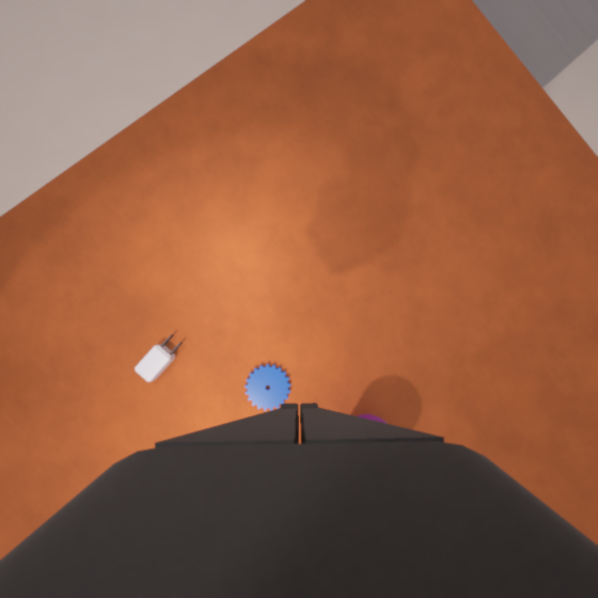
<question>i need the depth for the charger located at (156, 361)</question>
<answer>About 0.315 m</answer>
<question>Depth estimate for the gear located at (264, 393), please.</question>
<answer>About 0.328 m</answer>
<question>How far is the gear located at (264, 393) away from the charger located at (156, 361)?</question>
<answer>About 0.119 m</answer>
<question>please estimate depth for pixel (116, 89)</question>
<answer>About 1.211 m</answer>
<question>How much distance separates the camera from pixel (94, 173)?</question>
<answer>About 0.340 m</answer>
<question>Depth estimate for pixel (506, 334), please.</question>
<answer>About 0.347 m</answer>
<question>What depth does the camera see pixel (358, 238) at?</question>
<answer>About 0.346 m</answer>
